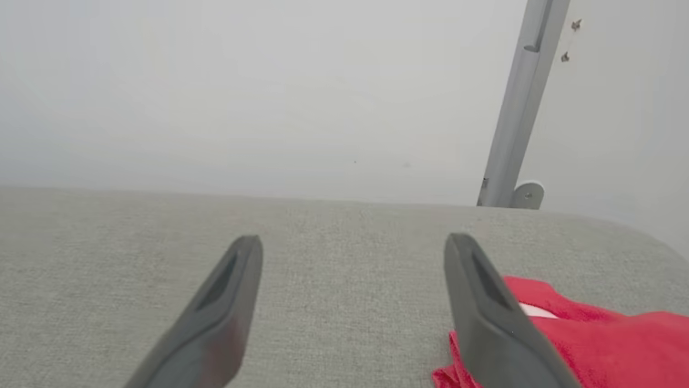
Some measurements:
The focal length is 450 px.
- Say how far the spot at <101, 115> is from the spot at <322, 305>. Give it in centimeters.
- 41.4 centimeters
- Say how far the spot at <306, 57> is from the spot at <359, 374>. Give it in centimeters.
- 36.5 centimeters
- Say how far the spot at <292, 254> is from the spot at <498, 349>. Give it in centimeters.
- 28.5 centimeters
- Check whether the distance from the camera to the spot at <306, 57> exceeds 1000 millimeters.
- no
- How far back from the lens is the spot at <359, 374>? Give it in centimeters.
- 26.6 centimeters
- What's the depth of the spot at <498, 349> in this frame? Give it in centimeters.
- 7.6 centimeters
